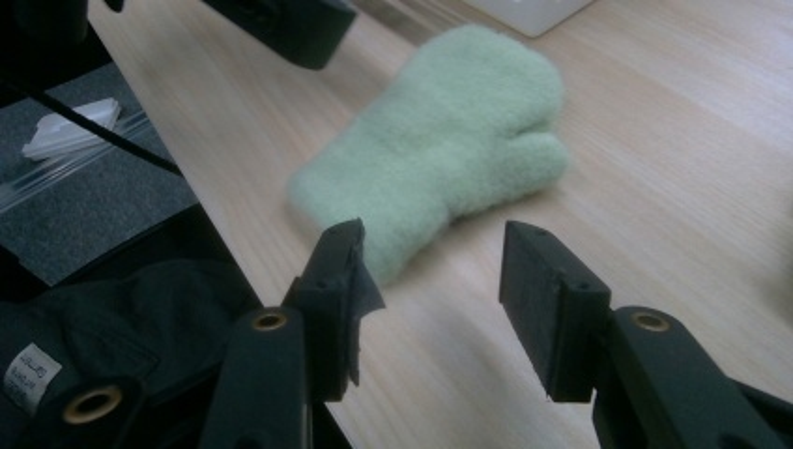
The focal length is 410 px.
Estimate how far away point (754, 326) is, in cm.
12.1
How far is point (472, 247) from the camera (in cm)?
14.6
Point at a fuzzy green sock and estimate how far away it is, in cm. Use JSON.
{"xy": [449, 146], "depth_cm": 14.1}
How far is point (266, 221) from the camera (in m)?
0.161
